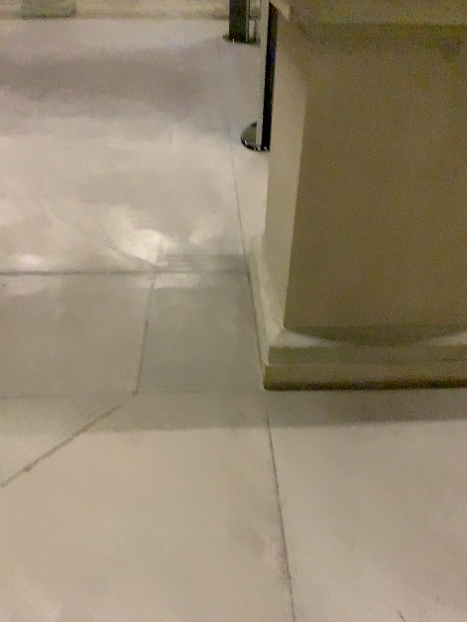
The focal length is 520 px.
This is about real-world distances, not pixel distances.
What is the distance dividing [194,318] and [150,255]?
0.62 meters

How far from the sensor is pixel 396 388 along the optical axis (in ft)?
6.49

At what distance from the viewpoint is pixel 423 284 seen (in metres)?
1.78

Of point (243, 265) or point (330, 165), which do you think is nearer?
point (330, 165)

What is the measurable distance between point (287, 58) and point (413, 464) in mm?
1380

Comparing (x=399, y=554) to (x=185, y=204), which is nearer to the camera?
(x=399, y=554)

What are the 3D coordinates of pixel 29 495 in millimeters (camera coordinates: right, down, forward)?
(-622, 586, 1581)

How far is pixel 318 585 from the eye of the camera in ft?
4.52

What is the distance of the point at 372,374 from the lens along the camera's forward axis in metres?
1.93

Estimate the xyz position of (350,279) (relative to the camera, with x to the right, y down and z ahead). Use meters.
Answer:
(0.40, -0.08, 1.76)

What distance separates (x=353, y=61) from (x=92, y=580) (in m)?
1.54

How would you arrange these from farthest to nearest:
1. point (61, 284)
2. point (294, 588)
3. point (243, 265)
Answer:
point (243, 265), point (61, 284), point (294, 588)

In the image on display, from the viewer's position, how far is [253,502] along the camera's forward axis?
158 cm

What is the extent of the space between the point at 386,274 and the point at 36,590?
4.59 ft

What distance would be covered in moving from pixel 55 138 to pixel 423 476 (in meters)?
3.94

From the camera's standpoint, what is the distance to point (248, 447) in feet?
5.73

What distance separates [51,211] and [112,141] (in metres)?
1.37

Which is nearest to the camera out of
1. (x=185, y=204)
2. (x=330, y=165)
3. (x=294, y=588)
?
(x=294, y=588)

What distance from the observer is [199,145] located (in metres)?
4.15

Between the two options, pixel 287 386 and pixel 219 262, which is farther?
pixel 219 262

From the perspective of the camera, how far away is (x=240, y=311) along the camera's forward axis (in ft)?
7.79

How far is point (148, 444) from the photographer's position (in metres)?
1.74

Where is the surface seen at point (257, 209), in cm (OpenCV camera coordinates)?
(16, -61, 331)
